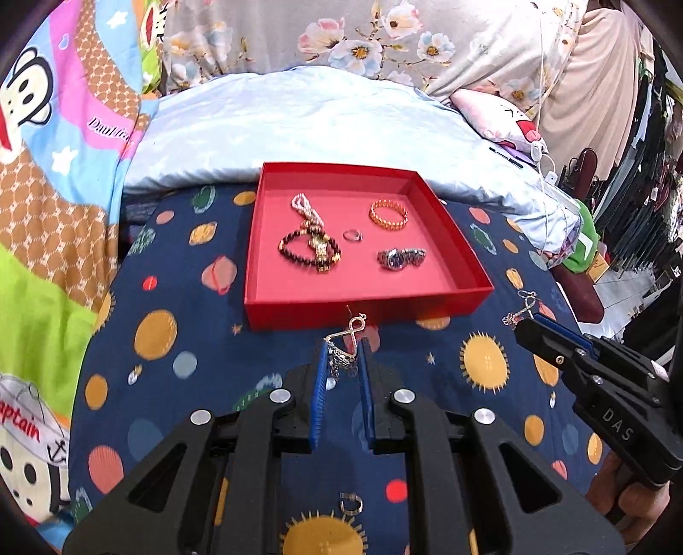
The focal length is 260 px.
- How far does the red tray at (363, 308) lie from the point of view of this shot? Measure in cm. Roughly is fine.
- Roughly 22cm from the viewpoint.
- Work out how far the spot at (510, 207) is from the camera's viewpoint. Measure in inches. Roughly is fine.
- It's 19in away.
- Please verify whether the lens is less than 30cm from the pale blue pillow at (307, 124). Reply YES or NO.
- NO.
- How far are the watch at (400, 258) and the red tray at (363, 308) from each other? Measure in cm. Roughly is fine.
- I'd say 11cm.
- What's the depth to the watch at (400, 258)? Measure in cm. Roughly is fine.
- Somewhere near 30cm.
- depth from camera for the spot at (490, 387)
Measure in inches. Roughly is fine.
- 9in, roughly.
